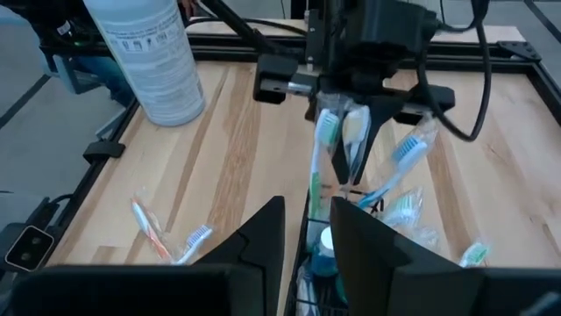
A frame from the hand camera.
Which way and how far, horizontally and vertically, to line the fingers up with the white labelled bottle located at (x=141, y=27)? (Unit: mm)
185 mm to the left and 86 mm up, then it's aligned.
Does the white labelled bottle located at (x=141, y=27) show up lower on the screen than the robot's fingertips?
No.
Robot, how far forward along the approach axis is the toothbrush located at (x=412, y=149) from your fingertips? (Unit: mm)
Estimated 105 mm.
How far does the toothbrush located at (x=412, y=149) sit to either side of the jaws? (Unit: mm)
My estimate is 87 mm to the right.
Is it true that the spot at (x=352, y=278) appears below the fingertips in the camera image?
Yes.
